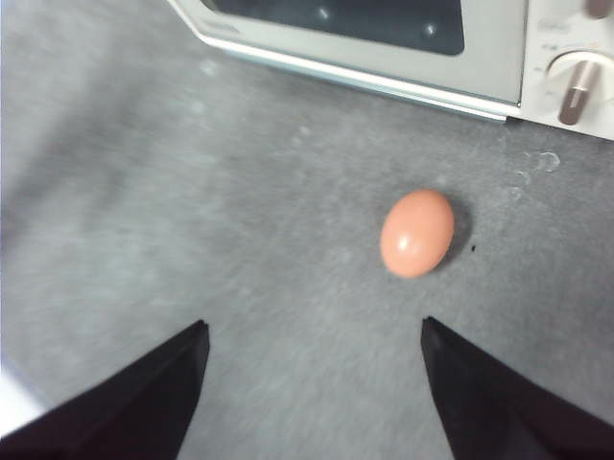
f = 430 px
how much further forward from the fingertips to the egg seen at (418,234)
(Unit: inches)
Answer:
5.5 in along the approach axis.
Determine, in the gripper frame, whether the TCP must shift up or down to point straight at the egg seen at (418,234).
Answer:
Move down.
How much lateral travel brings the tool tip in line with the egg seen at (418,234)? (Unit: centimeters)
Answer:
About 6.3 cm to the right, I think.
